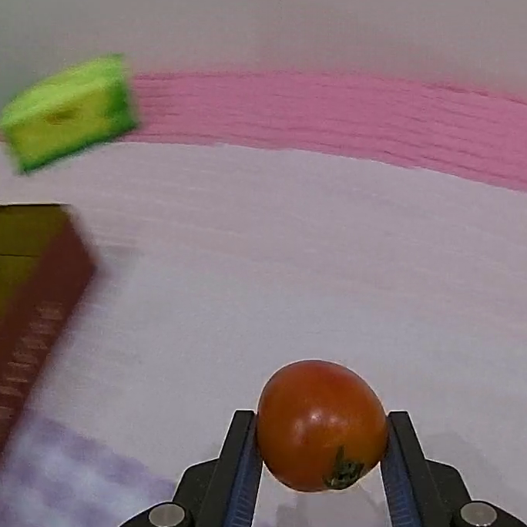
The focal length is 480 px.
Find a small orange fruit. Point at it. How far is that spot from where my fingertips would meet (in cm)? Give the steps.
Where the fingertips would meet: pixel (322, 429), depth ≈ 12.9 cm
Small orange fruit: pixel (320, 417), depth ≈ 10.2 cm
Forward = object depth - fingertip depth = 10.2 - 12.9 = -2.7 cm
Right of the fingertips ≈ -0.1 cm
Down from the fingertips ≈ -1.0 cm
Straight-line distance = sqrt(forward^2 + right^2 + down^2) = sqrt((-2.7)^2 + (-0.1)^2 + (-1.0)^2) = 2.9 cm
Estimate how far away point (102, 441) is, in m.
0.196
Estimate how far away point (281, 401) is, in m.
0.109
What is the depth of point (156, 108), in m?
0.440
